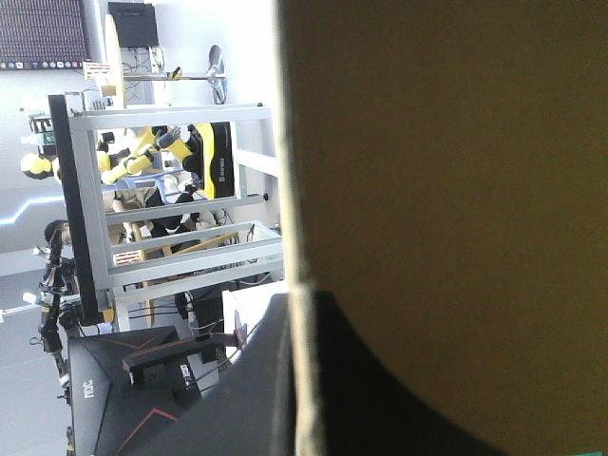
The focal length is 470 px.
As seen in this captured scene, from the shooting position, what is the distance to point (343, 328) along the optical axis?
0.314 ft

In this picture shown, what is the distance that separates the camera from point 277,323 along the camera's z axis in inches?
3.87

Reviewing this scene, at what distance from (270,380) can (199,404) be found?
0.47 inches

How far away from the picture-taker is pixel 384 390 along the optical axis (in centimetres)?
7.4

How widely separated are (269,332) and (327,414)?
2.9cm

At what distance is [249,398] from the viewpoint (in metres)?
0.07

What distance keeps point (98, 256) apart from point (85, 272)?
0.060ft

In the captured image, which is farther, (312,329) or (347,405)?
(312,329)

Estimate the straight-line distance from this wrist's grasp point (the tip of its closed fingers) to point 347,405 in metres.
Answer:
0.05

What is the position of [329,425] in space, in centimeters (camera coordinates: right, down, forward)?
(0.4, 3.0, 6.5)

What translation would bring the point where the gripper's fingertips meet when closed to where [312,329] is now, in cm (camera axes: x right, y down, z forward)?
(0.1, -0.6, -2.3)

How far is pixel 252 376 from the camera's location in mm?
79

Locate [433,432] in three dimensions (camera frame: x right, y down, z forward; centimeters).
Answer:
(1.7, 3.0, 6.2)

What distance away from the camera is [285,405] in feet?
0.23

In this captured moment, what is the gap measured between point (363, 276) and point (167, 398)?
373mm

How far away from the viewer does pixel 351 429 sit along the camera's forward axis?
0.207 feet

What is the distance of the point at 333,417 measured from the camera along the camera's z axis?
0.07 metres

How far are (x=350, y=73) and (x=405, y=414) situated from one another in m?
0.07

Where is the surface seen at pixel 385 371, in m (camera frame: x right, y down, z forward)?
(0.014, 0.029, 0.081)

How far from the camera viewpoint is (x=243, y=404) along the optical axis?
0.07 m
